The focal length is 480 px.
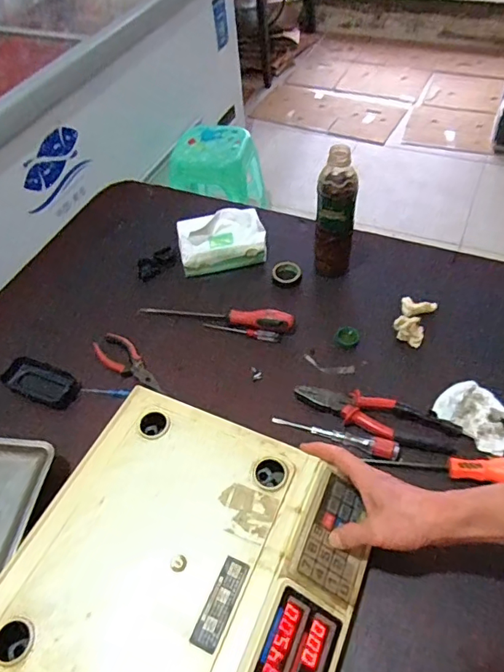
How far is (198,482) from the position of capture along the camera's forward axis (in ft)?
1.732

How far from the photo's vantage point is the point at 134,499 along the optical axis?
52.0 cm

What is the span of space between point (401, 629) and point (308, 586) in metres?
0.119

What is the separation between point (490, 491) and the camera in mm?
431

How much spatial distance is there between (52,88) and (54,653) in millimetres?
1784

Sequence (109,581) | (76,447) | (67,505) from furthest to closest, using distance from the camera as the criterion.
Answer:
(76,447) → (67,505) → (109,581)

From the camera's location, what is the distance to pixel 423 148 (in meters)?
2.195

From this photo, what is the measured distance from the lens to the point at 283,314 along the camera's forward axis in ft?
2.382

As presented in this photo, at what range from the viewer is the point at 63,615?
1.477 ft

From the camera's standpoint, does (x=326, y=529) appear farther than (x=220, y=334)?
No

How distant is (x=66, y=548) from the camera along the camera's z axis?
1.612 feet

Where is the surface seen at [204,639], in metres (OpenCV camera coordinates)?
(-0.042, 0.274, 0.437)

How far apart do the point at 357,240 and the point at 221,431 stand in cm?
46.4

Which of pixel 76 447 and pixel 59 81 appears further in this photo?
pixel 59 81

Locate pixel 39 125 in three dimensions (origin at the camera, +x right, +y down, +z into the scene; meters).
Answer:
(-0.748, -0.742, 1.702)

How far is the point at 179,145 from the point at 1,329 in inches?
43.82

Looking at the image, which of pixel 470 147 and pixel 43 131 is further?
pixel 470 147

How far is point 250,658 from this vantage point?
0.431 metres

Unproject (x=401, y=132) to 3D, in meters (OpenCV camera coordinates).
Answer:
(0.702, -0.952, 2.271)

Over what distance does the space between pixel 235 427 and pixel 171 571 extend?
0.166 metres

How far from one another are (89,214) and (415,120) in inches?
76.17

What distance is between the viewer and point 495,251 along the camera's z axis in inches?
71.98

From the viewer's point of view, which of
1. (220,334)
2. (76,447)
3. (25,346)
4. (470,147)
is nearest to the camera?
(76,447)
